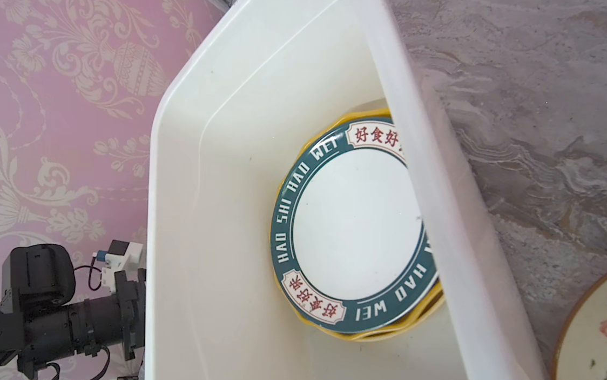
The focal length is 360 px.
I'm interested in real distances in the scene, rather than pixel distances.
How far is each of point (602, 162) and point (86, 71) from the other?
63.2 cm

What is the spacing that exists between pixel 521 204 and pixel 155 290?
28.6 cm

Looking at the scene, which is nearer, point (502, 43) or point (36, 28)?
point (502, 43)

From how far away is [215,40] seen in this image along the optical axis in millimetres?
314

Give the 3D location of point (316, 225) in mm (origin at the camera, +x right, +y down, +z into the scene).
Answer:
(10, 34, 368)

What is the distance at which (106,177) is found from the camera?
23.01 inches

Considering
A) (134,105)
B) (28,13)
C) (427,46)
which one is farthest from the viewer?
(134,105)

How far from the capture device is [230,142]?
394mm

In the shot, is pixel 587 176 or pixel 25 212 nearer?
pixel 587 176

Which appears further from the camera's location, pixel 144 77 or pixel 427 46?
pixel 144 77

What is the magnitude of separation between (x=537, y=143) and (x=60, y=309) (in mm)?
483

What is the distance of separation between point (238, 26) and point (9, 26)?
41.4cm

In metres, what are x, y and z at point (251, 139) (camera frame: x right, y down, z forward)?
(-0.059, -0.052, 0.402)

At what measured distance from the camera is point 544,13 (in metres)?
0.336

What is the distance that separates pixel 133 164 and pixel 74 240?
16.0 cm

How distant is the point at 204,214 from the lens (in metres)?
0.351

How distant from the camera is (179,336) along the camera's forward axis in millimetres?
273

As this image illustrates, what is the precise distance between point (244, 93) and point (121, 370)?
0.553 meters

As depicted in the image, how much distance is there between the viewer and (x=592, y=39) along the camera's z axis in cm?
31.1

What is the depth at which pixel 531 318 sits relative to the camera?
27.9 centimetres

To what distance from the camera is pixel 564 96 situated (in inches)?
12.21

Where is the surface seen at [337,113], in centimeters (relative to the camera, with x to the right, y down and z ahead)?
(3.1, -7.2, 39.7)

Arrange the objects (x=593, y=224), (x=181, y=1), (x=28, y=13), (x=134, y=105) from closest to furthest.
(x=593, y=224) < (x=28, y=13) < (x=134, y=105) < (x=181, y=1)
